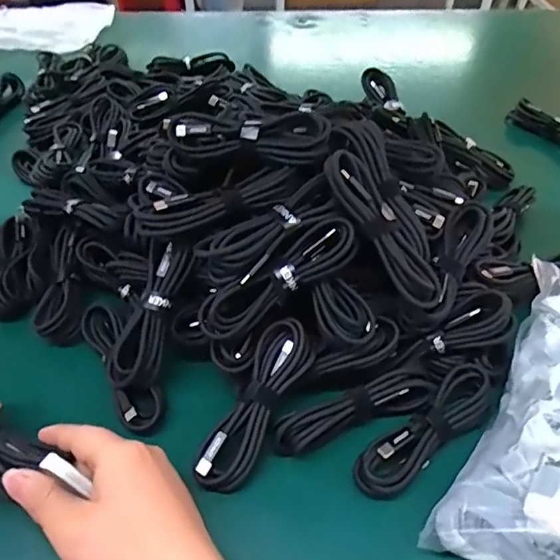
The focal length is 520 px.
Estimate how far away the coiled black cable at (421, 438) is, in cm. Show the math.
Endpoints: (362, 492), (489, 373)
Actual size ≈ 11.3 cm
Size in the image = √((489 − 362)² + (492 − 373)²) = 174 px
Distance = focal length × actual size ÷ size in the image = 520 × 11.3 ÷ 174 = 33.8 cm
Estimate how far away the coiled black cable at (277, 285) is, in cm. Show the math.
Endpoints: (203, 331), (354, 229)
Actual size ≈ 11.8 cm
Size in the image = √((354 − 203)² + (331 − 229)²) = 182 px
Distance = focal length × actual size ÷ size in the image = 520 × 11.8 ÷ 182 = 33.7 cm
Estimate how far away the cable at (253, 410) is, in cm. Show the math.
Endpoints: (300, 323), (211, 491)
Actual size ≈ 12.1 cm
Size in the image = √((300 − 211)² + (491 − 323)²) = 190 px
Distance = focal length × actual size ÷ size in the image = 520 × 12.1 ÷ 190 = 33.1 cm
